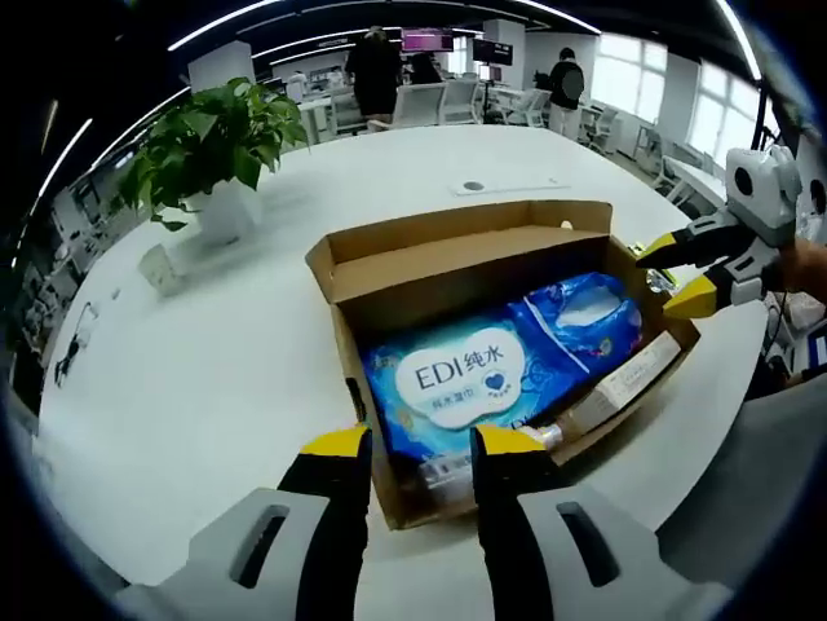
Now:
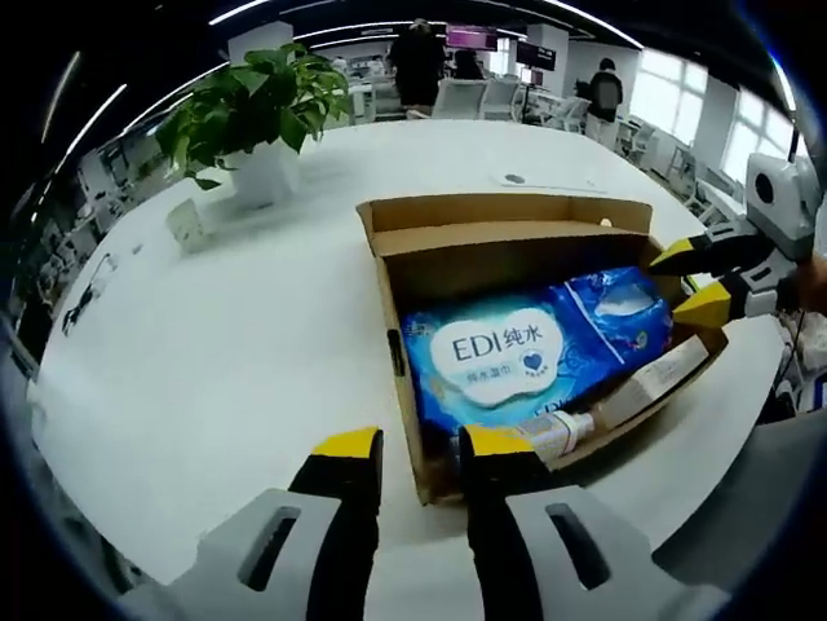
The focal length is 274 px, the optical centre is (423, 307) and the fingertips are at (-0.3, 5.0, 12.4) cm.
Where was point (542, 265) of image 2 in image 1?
[499, 283]
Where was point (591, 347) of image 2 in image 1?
[554, 360]
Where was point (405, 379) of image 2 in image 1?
[368, 421]
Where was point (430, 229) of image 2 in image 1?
[389, 255]
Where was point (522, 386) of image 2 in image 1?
[486, 407]
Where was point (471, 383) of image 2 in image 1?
[436, 410]
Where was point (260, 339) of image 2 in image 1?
[238, 380]
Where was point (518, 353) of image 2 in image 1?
[480, 376]
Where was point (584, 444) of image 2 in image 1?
[556, 453]
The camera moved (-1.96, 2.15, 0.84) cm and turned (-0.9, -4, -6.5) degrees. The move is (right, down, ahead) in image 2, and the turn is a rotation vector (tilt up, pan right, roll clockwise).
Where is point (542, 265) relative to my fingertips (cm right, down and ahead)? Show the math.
Same point in image 1: (499, 283)
Lens distortion: too large to triangulate
Estimated depth ≈ 22.0 cm
Right of the camera ≈ 10.3 cm
Down from the camera ≈ -3.6 cm
From the fingertips = (right, down, depth) − fingertips = (10.3, -3.6, 22.0) − (-0.3, 5.0, 12.4) = (10.6, -8.6, 9.6) cm
Between the fingers? no
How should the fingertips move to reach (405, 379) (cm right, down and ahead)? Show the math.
Same point in image 1: (368, 421)
Lens distortion: too large to triangulate
Estimated depth ≈ 13.9 cm
Right of the camera = (x − centre x) × depth / focal length = (405 − 423) × 13.9 / 274 = -0.9 cm
Down from the camera = (y − centre y) × depth / focal length = (379 − 307) × 13.9 / 274 = 3.7 cm
From the fingertips = (right, down, depth) − fingertips = (-0.9, 3.7, 13.9) − (-0.3, 5.0, 12.4) = (-0.6, -1.3, 1.5) cm
Between the fingers? maybe
